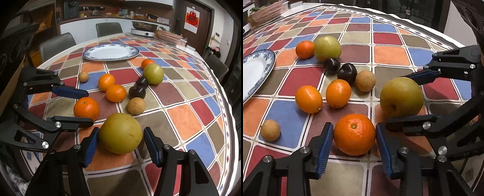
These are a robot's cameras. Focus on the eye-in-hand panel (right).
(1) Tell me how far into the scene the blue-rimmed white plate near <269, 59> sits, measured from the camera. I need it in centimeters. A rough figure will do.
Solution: Around 22 centimeters.
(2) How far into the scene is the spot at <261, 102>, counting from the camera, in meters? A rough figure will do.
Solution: Around 0.16 meters.
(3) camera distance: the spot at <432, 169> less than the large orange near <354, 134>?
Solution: Yes.
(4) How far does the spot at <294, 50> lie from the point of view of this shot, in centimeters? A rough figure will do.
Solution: Around 26 centimeters.
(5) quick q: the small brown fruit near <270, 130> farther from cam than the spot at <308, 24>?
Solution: No.
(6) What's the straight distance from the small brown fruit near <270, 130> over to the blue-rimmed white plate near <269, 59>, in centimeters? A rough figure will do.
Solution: Around 19 centimeters.
